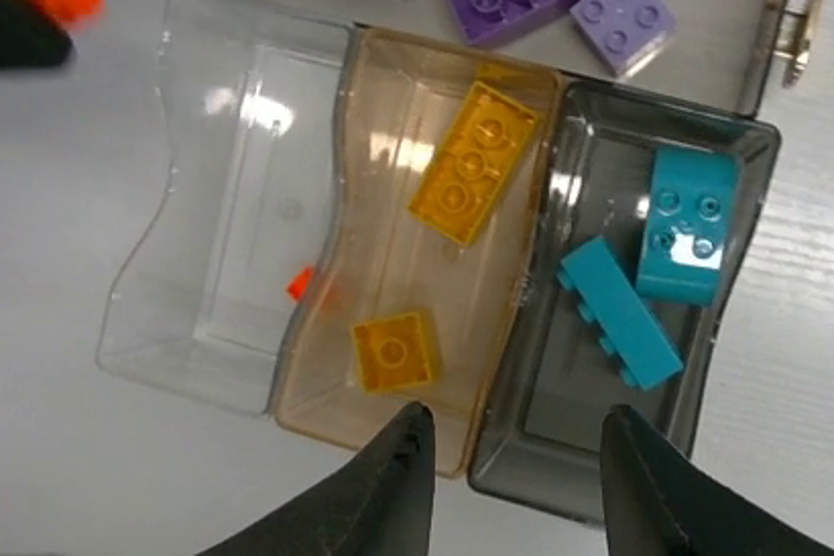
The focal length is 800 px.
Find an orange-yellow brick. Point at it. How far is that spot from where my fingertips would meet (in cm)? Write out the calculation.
Where the fingertips would meet: pixel (515, 422), depth ≈ 14.9 cm
Orange-yellow brick: pixel (464, 180), depth ≈ 34.8 cm
Ahead = object depth − fingertip depth = 34.8 − 14.9 = 19.9 cm
Right of the fingertips ≈ -2.5 cm
Down from the fingertips ≈ -7.4 cm
Distance = √(ahead² + right² + down²) = √(19.9² + (-2.5)² + (-7.4)²) = 21.4 cm
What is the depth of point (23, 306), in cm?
39.7
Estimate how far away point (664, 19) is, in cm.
32.4
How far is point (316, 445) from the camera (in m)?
0.380
